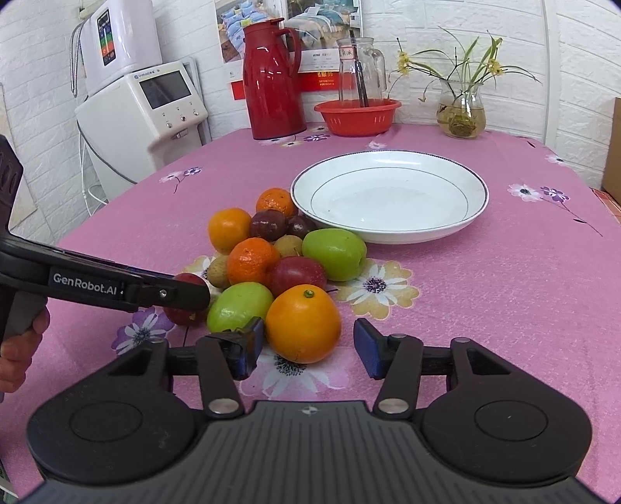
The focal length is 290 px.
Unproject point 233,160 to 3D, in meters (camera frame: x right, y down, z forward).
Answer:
(-0.150, -0.176, 0.527)

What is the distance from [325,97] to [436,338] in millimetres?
657

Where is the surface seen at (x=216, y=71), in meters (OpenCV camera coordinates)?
(-0.276, -0.530, 0.698)

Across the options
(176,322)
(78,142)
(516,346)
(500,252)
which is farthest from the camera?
(78,142)

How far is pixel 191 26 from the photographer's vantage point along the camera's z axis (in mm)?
618

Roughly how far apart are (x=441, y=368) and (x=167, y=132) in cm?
79.5

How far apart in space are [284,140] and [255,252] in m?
0.459

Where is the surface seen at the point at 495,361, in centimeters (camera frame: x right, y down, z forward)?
(5.5, 3.3, 6.9)

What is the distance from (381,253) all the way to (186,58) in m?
0.867

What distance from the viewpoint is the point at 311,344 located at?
0.145m

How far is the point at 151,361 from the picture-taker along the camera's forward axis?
71 millimetres

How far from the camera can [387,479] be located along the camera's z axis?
0.118 ft

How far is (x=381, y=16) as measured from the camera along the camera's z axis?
47.6cm

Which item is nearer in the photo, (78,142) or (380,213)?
(380,213)

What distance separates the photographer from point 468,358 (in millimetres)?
73

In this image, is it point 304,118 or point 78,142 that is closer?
point 304,118

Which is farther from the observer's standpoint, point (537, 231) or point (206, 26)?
point (206, 26)

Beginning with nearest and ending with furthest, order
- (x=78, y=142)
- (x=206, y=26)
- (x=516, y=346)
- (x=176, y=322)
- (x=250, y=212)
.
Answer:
(x=516, y=346)
(x=176, y=322)
(x=250, y=212)
(x=206, y=26)
(x=78, y=142)

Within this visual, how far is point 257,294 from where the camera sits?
0.173m

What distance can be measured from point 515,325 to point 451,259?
8.0 centimetres

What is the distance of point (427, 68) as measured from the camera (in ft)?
1.517

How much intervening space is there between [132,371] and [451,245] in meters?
0.244

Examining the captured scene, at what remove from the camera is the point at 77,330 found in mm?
203
